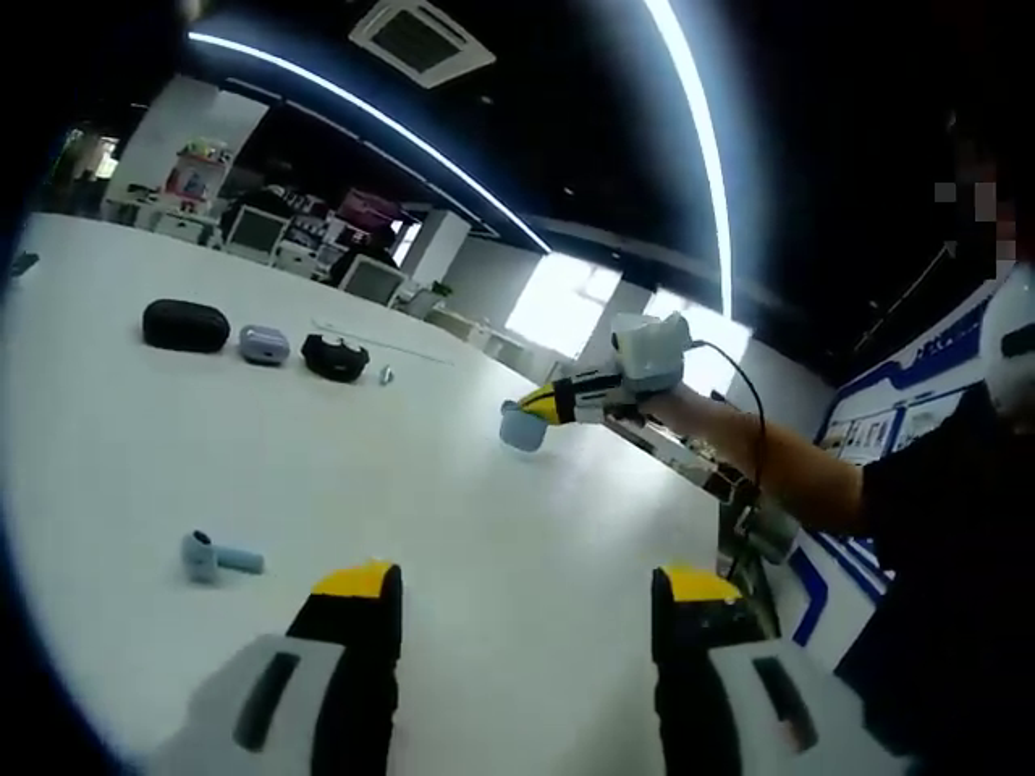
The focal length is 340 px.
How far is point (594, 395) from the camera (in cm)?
35.2
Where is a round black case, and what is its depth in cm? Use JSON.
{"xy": [333, 356], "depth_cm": 28.0}
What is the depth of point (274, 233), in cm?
168.8
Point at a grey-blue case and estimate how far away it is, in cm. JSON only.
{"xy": [264, 343], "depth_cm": 22.3}
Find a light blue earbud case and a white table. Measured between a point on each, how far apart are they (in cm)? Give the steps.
Light blue earbud case: pixel (521, 427), depth ≈ 35.8 cm
White table: pixel (468, 534), depth ≈ 18.7 cm
Difference across the image ≈ 6.1 cm
Depth difference = 35.8 − 18.7 = 17.1 cm
Total distance = √(difference across the image² + depth difference²) = √(6.1² + 17.1²) = 18.2 cm
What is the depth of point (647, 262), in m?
4.57
